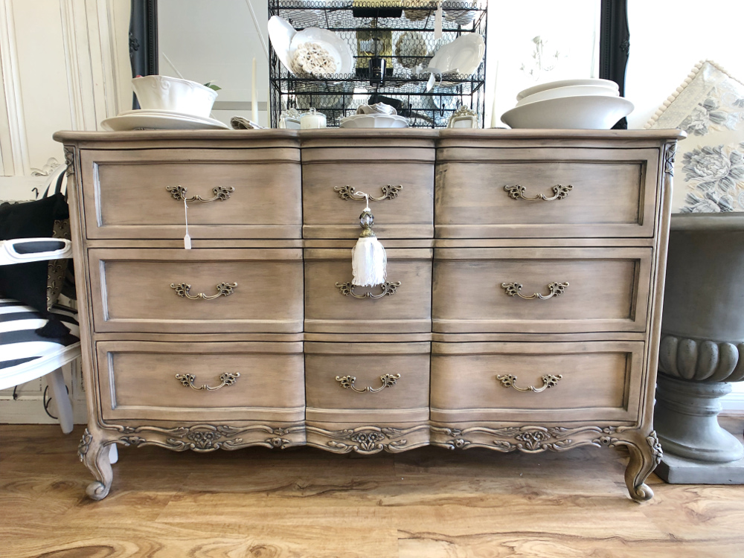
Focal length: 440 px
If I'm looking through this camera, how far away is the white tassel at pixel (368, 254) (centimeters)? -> I'd estimate 99.8 centimeters.
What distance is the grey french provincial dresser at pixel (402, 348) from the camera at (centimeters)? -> 109.4 centimeters from the camera.
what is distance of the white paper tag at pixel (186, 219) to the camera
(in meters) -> 1.068 meters from the camera.
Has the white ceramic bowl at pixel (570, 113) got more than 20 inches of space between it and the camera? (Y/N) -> Y
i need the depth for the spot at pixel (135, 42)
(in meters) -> Looks like 1.436 meters.
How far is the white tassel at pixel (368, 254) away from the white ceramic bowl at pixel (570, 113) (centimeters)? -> roughly 63.6 centimeters
